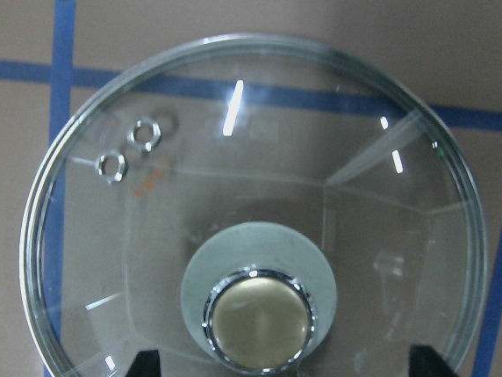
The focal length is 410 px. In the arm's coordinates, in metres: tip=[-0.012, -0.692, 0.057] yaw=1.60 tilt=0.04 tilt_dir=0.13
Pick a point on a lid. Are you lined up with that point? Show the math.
Lid: at (254, 211)
Where the gripper would land: (281, 358)
Offset right in the picture ≈ -0.010 m
Offset up in the picture ≈ 0.049 m
Picture right, in the arm's axes = (cos(yaw), sin(yaw)) = (cos(1.60), sin(1.60)) = (-0.029, 1.000)
Picture up, in the arm's axes = (-sin(yaw), cos(yaw)) = (-1.000, -0.029)
Move = offset right × picture right + offset up × picture up = -0.010 × (-0.029, 1.000) + 0.049 × (-1.000, -0.029) = (-0.049, -0.011) m
Target = tip + move = (-0.012, -0.692) + (-0.049, -0.011) = (-0.061, -0.703) m
Length of the move = √((-0.049)² + (-0.011)²) = 0.050 m
Lined up (within 0.02 m)? 0.050 ≥ 0.02, so no
